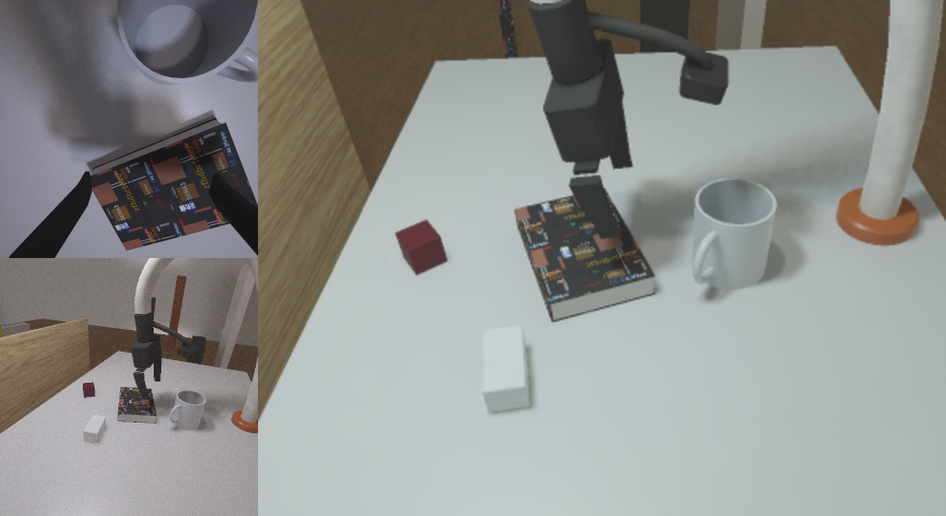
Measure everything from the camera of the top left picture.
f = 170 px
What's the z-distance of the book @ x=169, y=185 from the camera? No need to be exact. 0.19 metres
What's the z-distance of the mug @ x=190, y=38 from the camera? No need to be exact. 0.18 metres
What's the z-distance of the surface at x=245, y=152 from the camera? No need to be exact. 0.20 metres
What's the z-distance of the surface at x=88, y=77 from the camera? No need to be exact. 0.21 metres
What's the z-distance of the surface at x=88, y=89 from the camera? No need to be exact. 0.21 metres
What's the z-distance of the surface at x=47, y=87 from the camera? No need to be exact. 0.22 metres
